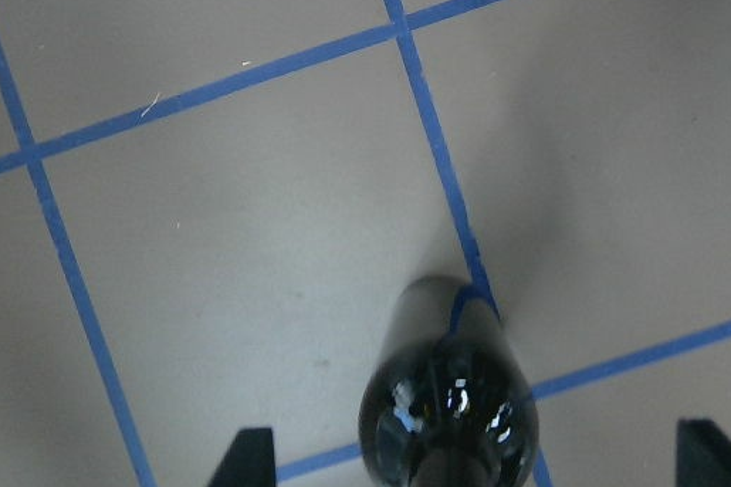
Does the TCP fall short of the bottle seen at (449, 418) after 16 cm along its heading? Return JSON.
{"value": false}
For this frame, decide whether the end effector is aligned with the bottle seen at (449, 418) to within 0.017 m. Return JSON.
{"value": false}
